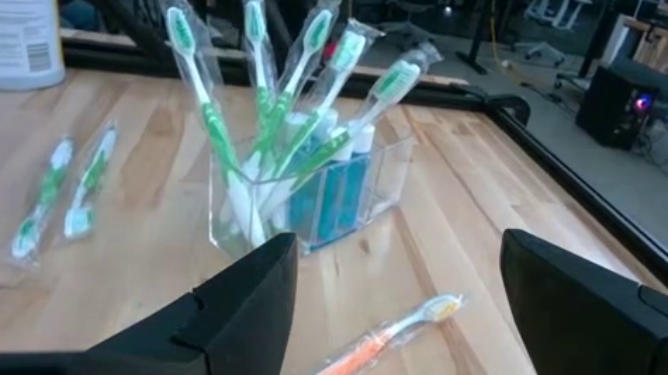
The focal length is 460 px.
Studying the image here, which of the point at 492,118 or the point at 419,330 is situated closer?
the point at 419,330

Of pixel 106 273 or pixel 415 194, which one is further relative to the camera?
pixel 415 194

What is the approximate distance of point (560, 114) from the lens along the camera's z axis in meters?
3.62

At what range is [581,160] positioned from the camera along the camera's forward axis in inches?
110.67

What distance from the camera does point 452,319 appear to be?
0.33 m

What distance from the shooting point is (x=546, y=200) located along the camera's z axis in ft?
1.68

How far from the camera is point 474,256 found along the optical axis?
15.74 inches

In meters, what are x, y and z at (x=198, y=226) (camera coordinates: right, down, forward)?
(-0.109, 0.032, 0.382)

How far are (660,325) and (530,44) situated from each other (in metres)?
5.75

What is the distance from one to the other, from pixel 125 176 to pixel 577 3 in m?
5.46

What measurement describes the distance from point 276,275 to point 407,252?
313 mm

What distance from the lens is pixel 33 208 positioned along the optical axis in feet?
1.22

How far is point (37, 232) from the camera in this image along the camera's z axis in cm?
33.6

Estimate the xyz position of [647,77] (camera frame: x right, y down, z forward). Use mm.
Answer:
(2117, -740, 2921)

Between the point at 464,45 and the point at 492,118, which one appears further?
the point at 464,45

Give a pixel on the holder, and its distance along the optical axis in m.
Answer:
[342, 198], 0.360 m

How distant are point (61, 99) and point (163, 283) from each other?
0.34 metres

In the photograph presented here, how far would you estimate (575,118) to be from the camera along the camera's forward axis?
3.45m
